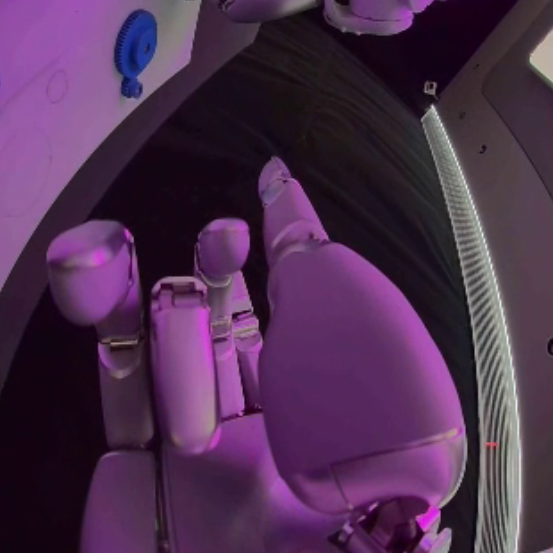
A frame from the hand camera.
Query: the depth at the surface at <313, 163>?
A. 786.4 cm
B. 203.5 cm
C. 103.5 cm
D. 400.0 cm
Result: C
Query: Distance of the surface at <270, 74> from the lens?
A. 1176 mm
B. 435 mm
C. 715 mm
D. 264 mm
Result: A
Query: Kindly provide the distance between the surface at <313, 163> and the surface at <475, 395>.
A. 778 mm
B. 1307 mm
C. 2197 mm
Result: B
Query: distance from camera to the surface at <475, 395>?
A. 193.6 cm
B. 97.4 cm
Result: B
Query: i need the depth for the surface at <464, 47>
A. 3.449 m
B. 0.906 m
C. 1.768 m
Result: C
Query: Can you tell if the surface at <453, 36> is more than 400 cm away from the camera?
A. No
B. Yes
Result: A
